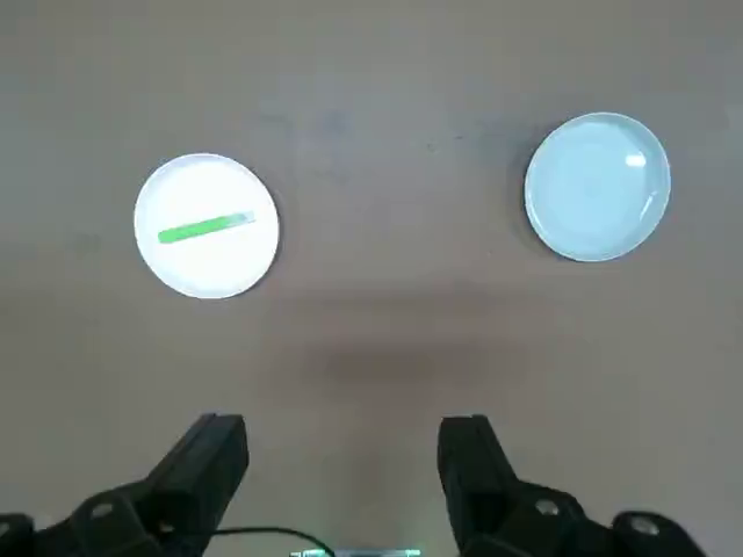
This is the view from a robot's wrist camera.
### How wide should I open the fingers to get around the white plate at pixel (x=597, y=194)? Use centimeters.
around 18.7 cm

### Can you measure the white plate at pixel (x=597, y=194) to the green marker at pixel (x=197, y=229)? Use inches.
around 20.6 in

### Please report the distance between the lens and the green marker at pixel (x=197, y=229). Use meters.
around 0.589 m

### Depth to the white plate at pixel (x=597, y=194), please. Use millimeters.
around 579 mm

